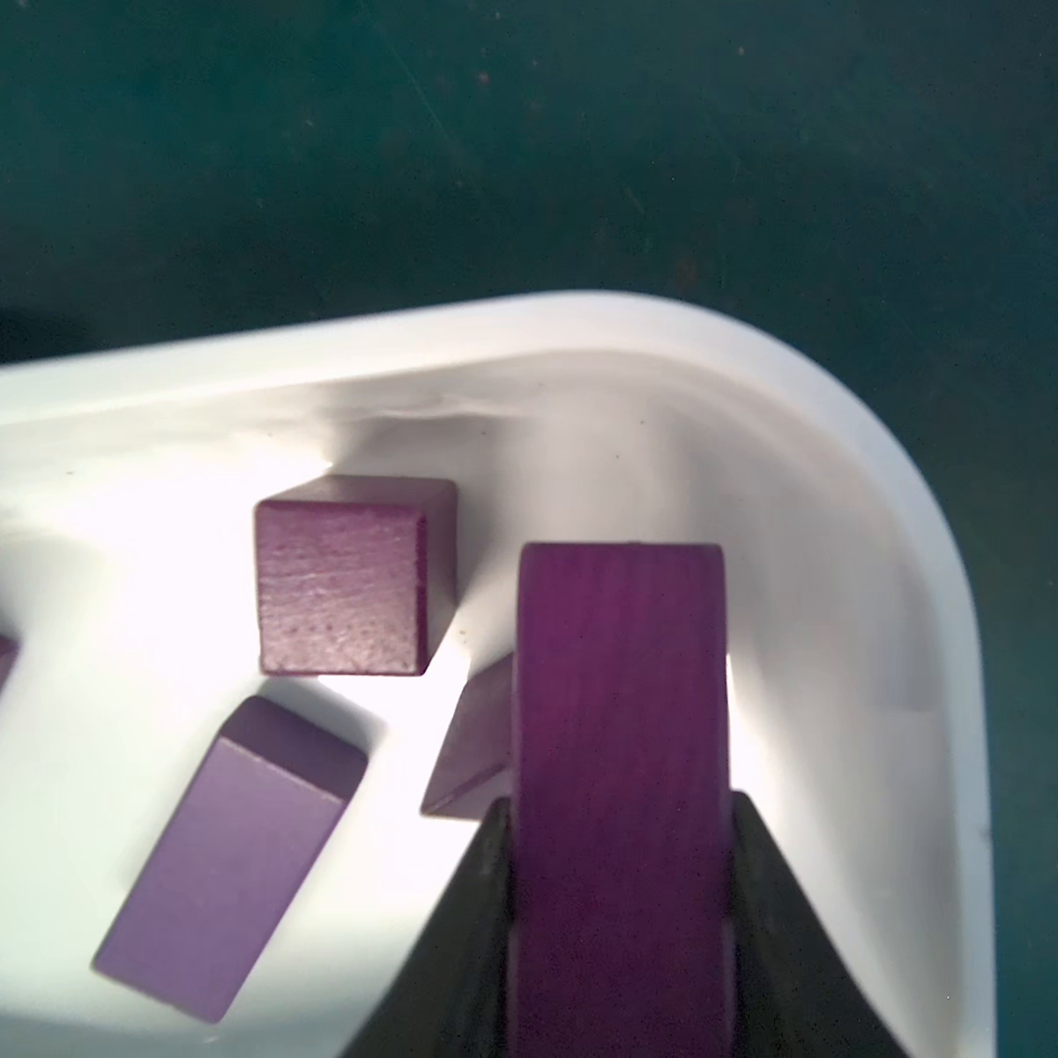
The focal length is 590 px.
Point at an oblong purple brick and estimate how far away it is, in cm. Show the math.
Location: (619, 696)
Endpoints: (511, 800), (731, 800)
Size in the image = 731 - 511 = 220 px
Real size ≈ 2.9 cm
Depth = focal length · real size / size in the image = 590 · 2.9 / 220 = 7.8 cm
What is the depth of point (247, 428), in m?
0.121
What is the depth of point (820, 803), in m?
0.127
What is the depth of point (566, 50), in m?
0.120
